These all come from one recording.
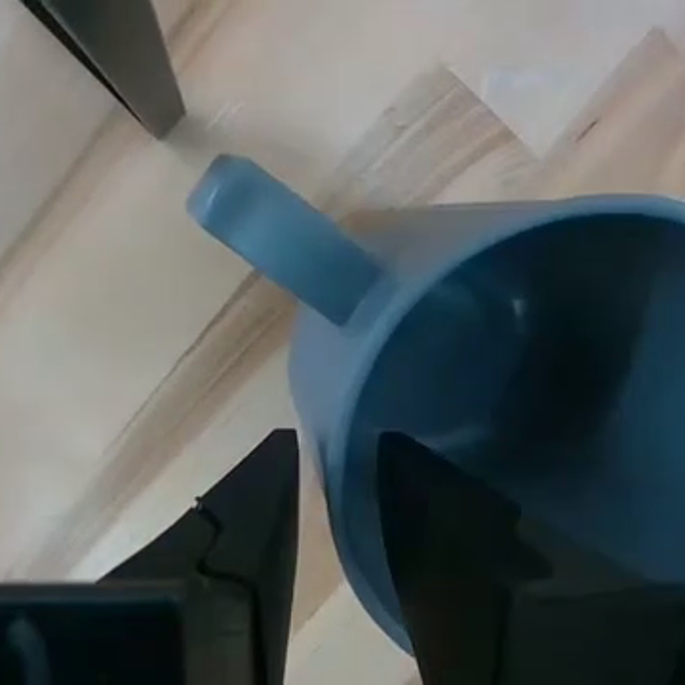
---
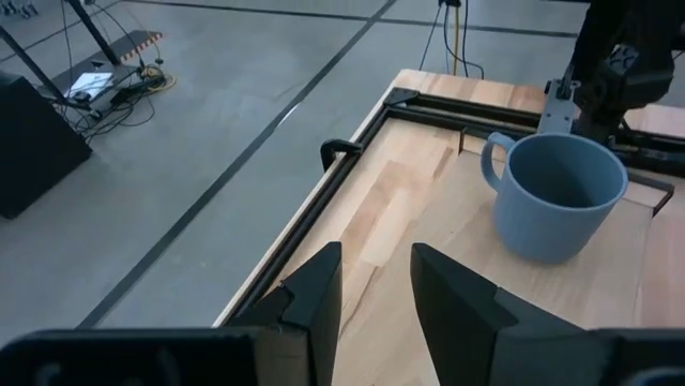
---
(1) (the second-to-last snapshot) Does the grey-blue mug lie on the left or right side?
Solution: Right.
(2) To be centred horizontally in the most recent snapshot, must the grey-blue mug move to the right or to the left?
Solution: Left.
